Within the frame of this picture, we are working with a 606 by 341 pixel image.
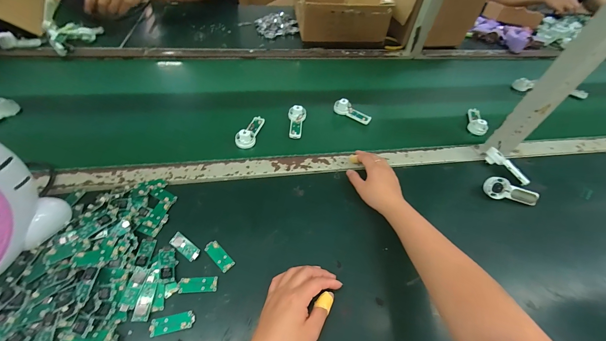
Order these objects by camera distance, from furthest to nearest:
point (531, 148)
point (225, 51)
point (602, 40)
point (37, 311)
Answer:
point (225, 51)
point (531, 148)
point (602, 40)
point (37, 311)

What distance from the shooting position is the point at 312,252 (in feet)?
1.299

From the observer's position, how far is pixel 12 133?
0.542m

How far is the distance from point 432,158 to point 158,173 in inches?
20.89

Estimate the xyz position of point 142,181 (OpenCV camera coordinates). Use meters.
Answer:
(-0.280, 0.019, 0.449)

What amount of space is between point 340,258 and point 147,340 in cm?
26.8

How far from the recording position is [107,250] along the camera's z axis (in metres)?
0.347

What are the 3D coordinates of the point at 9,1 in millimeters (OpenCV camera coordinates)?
(-739, -425, 650)

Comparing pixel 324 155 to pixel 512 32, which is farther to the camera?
pixel 512 32

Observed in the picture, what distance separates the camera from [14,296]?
31.8 cm

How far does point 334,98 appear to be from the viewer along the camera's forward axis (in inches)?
25.29

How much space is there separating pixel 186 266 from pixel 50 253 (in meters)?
0.166

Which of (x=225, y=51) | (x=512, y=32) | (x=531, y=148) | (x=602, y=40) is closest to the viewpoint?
(x=602, y=40)

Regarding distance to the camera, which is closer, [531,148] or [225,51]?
[531,148]

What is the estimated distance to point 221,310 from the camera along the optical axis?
33.9cm

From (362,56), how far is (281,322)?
30.88 inches

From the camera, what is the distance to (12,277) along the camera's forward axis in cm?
33.5

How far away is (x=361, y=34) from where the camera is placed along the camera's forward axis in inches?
31.60

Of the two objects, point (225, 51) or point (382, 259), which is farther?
point (225, 51)

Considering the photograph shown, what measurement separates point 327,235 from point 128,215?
30.6cm

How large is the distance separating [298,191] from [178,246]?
0.209 meters

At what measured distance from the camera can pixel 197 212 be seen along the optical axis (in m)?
0.421

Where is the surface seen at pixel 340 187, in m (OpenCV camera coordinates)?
(0.069, 0.031, 0.474)
